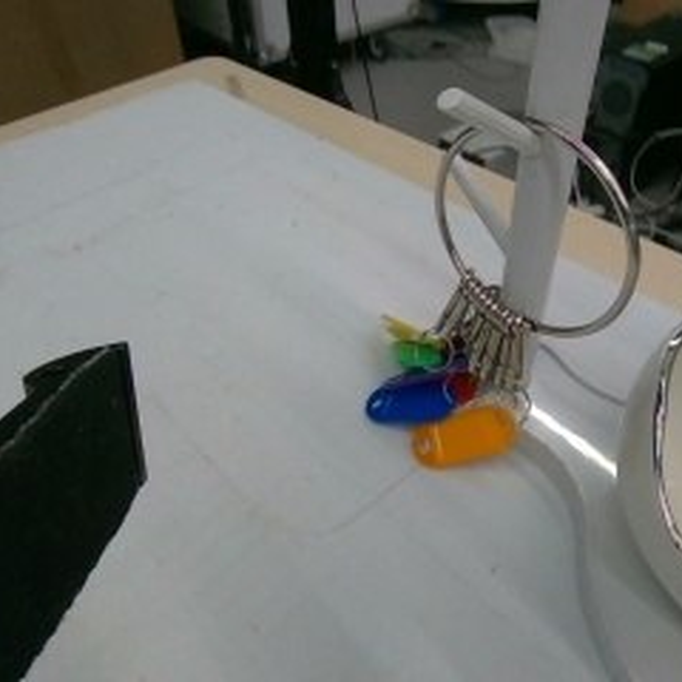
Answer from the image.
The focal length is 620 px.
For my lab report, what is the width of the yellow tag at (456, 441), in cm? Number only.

2.1

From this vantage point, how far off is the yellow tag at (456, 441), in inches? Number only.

10.6

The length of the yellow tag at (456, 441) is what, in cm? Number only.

4.7

